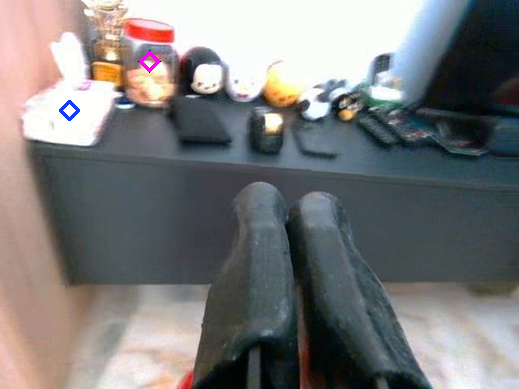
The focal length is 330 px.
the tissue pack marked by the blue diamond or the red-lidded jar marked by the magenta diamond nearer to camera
The tissue pack.

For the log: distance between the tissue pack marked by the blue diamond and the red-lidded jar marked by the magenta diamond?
~227 millimeters.

